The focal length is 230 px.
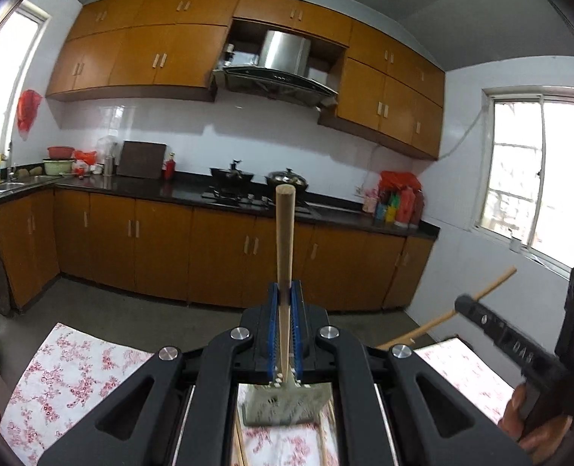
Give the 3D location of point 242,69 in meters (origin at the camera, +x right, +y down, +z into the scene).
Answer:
(-0.276, -1.013, 1.166)

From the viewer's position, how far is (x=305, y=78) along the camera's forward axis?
1.25 meters

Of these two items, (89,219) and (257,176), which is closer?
(89,219)

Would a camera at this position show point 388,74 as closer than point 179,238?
No

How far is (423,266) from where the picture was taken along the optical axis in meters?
1.78

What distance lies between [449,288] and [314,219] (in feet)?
4.14

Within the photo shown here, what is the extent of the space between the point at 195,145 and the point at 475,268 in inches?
92.72

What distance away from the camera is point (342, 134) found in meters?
1.87

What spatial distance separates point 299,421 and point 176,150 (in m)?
1.87

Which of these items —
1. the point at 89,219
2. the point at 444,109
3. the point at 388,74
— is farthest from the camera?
the point at 444,109

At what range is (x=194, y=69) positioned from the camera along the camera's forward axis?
3.781ft

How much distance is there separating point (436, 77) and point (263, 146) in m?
1.82

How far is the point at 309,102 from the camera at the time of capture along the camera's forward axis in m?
1.61

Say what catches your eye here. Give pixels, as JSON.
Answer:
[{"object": "chopstick", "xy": [285, 248]}]

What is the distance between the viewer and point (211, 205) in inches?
50.32

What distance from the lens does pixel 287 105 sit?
1.70 metres

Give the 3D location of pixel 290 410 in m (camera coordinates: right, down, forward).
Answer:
(0.007, 0.273, 0.282)

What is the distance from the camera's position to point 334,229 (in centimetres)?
149.3
